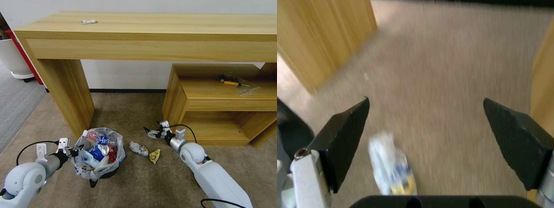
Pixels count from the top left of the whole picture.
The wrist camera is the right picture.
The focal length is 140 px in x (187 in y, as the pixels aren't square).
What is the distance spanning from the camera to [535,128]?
0.273ft

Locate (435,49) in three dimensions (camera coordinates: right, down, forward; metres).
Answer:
(0.081, -0.175, 0.599)

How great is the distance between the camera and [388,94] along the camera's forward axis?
0.512m

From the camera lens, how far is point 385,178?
313 mm

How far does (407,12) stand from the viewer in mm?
797

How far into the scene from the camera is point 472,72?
1.663 ft

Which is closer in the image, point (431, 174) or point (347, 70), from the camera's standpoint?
point (431, 174)

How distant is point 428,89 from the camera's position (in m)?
0.495

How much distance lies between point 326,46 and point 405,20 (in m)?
0.400

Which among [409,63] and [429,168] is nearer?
[429,168]

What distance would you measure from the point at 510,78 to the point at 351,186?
1.781 ft

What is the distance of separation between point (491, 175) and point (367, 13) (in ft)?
2.408

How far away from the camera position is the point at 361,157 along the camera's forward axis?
0.405 metres

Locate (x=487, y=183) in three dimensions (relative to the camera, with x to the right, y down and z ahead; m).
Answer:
(0.166, 0.139, 0.330)

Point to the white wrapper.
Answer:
(392, 164)

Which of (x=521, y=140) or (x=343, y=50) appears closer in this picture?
(x=521, y=140)

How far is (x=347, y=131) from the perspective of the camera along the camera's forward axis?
9.0 cm
